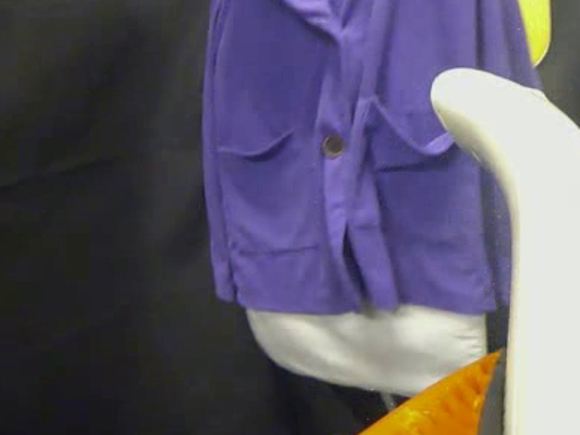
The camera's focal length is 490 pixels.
Which lies at the greater depth: the surface at (314, 17) or the surface at (162, 148)? Reply in plain English. Of the surface at (314, 17) and the surface at (162, 148), the more remote from the camera is the surface at (162, 148).
Can you measure the surface at (162, 157) to the surface at (169, 319)? Reply in plain English. Between the surface at (162, 157) and the surface at (169, 319), the distance is 394 mm.
Please tell me the depth of the surface at (162, 157) as seen from the camera. Reply in plain English. The surface at (162, 157) lies at roughly 1087 mm from the camera.
Roughly how much farther back than the surface at (381, 355) is the surface at (186, 50)? Reply in plain English. From the camera, the surface at (186, 50) is more distant than the surface at (381, 355) by 596 mm.
How far is the surface at (349, 286) from where the picture was taken? Reply in plain English. The surface at (349, 286) sits 492 mm from the camera.
Measure how far the surface at (186, 50) and the surface at (349, 286) are from each other. Reply in plain English. As the crow flies, the surface at (186, 50) to the surface at (349, 286) is 854 mm.
please estimate depth for the surface at (169, 319)
Reply in plain English. The distance between the lens and the surface at (169, 319) is 1100 mm.
